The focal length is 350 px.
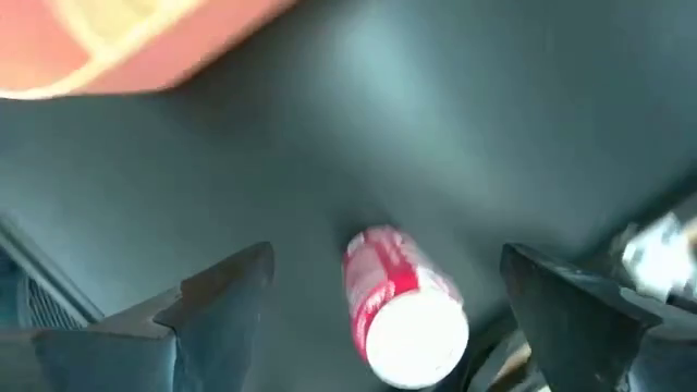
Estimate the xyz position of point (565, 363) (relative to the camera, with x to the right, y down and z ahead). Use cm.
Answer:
(4.7, 3.7, 7.8)

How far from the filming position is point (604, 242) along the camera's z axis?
316 millimetres

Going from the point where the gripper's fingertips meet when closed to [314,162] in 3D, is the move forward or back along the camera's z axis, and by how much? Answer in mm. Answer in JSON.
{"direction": "forward", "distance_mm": 176}

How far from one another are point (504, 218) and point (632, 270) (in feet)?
0.39

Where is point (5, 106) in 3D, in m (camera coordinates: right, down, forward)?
(-0.259, -0.069, 0.260)

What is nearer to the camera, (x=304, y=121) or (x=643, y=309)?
(x=643, y=309)

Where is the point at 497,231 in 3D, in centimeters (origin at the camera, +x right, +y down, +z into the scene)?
(12.5, 2.9, 30.6)

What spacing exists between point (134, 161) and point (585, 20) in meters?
0.38

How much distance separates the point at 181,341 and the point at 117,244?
0.28 metres

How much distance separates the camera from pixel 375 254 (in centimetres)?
23.6

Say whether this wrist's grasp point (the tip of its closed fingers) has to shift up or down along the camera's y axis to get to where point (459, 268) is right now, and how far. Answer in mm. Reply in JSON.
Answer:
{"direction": "down", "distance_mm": 43}

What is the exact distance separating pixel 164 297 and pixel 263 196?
22.1cm

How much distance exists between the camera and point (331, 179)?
0.29 meters

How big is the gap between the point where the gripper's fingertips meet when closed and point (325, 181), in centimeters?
18.5

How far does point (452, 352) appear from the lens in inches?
7.60

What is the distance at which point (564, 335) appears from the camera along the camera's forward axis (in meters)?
0.08

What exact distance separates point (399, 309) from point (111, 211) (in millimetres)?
240

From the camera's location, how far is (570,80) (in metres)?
0.29

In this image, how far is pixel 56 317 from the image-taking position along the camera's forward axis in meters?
0.28

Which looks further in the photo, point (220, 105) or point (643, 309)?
point (220, 105)

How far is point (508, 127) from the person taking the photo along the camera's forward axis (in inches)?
11.53

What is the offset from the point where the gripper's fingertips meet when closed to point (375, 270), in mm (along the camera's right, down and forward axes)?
(3, 26, 107)

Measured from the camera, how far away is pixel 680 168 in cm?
31.1

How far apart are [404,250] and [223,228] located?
149mm
